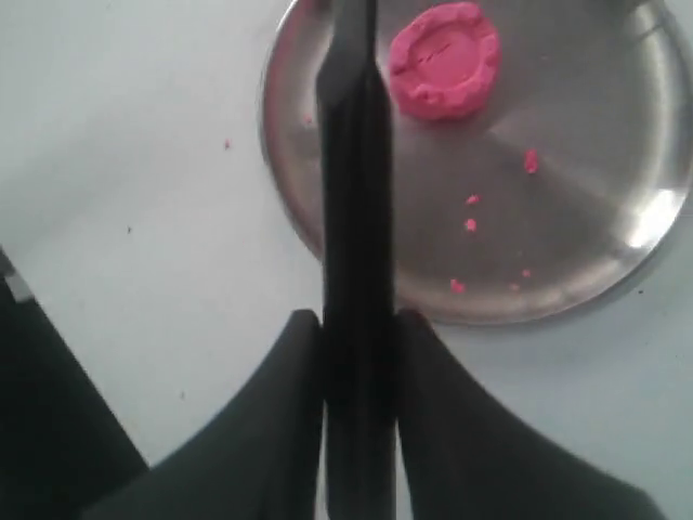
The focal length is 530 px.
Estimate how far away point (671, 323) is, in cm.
31.0
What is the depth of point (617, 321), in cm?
31.2
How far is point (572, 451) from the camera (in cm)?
30.4
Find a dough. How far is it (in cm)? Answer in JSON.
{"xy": [444, 60], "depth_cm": 31.8}
